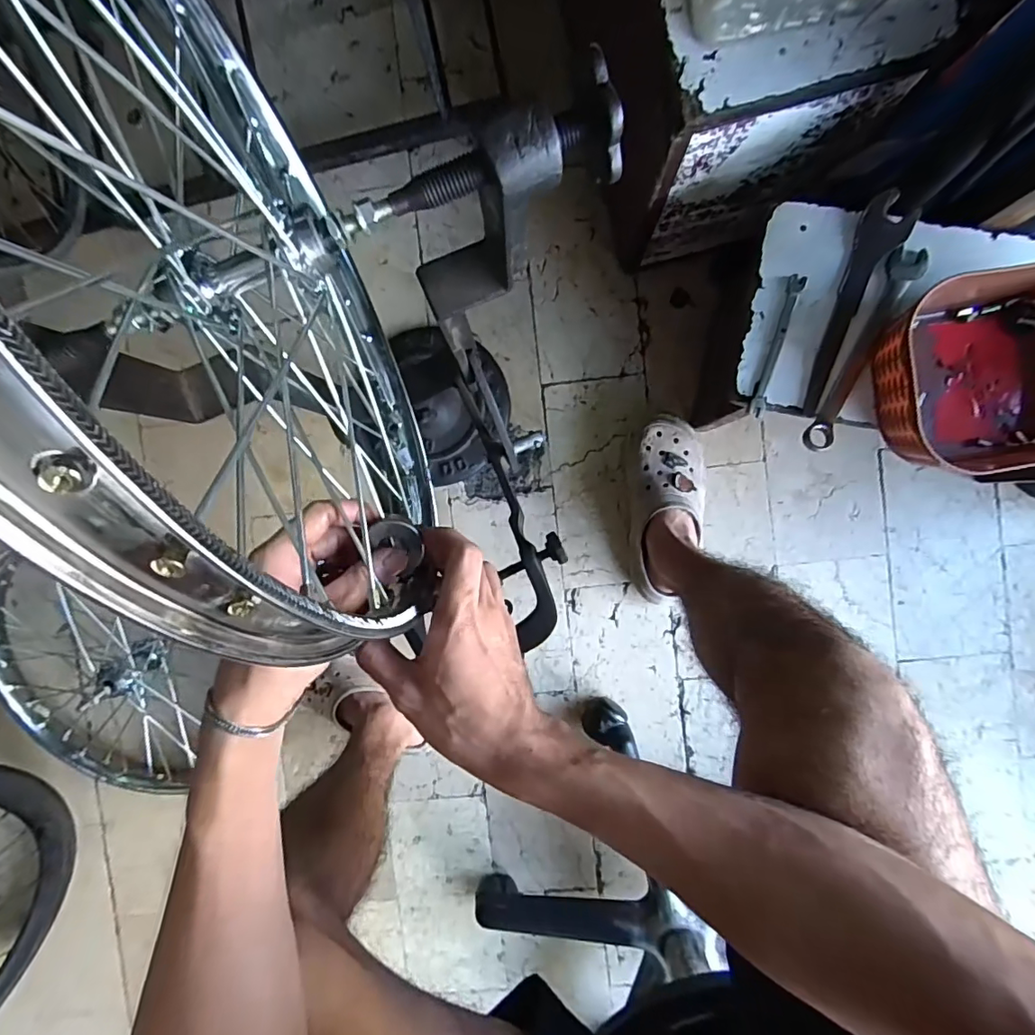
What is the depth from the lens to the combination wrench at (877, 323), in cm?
48.4
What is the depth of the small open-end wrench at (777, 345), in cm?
48.9
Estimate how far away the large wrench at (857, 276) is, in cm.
48.3
